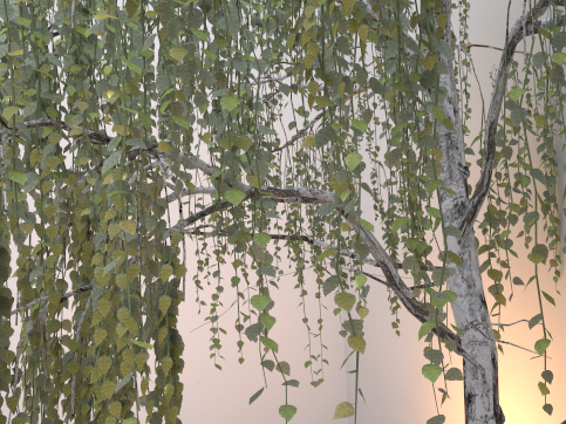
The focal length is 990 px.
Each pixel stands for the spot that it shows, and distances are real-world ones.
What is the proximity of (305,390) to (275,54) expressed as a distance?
236 cm

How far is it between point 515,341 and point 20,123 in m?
1.94

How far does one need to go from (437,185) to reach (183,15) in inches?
55.7

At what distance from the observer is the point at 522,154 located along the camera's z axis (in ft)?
9.25

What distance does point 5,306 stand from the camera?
144 centimetres

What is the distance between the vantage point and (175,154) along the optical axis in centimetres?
144

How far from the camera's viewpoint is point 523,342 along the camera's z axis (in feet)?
9.89

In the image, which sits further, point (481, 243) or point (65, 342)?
point (481, 243)

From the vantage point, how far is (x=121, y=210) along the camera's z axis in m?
1.44

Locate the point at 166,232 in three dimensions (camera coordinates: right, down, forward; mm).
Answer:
(-188, 38, 1760)

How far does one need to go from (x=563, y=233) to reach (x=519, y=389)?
1.84 feet

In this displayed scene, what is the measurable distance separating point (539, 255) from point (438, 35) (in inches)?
14.2

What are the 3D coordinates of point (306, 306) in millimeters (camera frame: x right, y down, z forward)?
(106, 427, 4581)

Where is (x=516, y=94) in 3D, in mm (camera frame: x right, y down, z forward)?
(304, -161, 1320)

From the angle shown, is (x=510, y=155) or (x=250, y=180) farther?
(x=250, y=180)

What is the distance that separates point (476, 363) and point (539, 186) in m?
1.05

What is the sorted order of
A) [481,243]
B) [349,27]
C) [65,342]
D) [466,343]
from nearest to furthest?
1. [349,27]
2. [65,342]
3. [466,343]
4. [481,243]

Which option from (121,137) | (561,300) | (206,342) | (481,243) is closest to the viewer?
(121,137)

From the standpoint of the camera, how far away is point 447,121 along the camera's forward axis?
62.1 inches

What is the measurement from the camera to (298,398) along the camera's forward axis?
14.8 feet

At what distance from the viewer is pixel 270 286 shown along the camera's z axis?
179 inches

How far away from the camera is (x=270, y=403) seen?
448 centimetres

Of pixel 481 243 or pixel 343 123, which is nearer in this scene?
pixel 343 123
